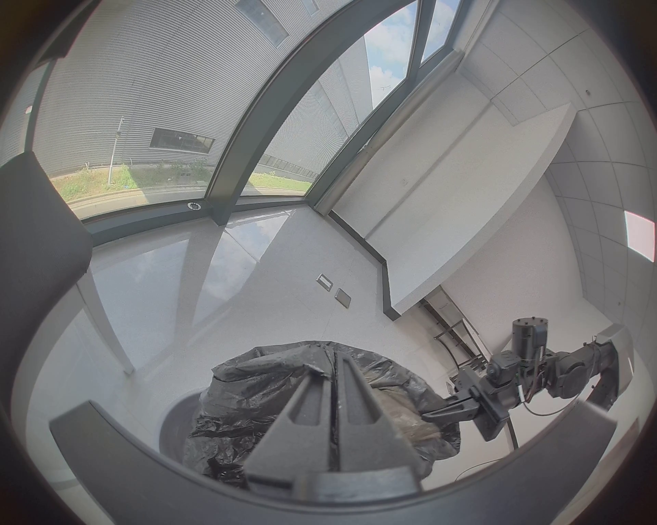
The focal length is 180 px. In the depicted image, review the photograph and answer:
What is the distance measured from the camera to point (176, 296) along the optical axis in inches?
19.05

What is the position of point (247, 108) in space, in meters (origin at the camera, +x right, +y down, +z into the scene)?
(-0.371, -0.716, 0.601)

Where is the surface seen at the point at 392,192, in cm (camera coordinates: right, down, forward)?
(85.4, -95.6, 219.1)

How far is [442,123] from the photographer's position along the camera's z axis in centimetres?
168.4

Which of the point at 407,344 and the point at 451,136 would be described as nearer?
the point at 407,344

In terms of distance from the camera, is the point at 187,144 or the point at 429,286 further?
the point at 429,286

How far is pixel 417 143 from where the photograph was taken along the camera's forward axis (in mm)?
1879

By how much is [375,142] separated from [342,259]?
4.732 feet

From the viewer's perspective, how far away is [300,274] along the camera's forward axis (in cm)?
107.8

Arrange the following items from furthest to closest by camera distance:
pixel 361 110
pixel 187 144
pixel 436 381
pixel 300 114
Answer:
pixel 361 110 → pixel 436 381 → pixel 300 114 → pixel 187 144

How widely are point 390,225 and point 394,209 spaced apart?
0.22 m

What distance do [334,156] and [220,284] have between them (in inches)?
75.81

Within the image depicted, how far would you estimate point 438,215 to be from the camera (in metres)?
1.92

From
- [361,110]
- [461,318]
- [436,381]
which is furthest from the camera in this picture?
[461,318]

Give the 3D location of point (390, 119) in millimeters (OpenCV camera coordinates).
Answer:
(715, -1652, 1607)

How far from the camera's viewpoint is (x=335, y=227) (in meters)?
2.29

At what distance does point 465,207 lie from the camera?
144.1cm

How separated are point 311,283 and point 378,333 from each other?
0.60 m

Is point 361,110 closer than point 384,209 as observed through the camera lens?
Yes

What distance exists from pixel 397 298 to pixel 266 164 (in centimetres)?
146.7

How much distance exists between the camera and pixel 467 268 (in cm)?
213.9

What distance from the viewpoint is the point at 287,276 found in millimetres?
985

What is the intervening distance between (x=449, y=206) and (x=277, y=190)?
1.93 metres
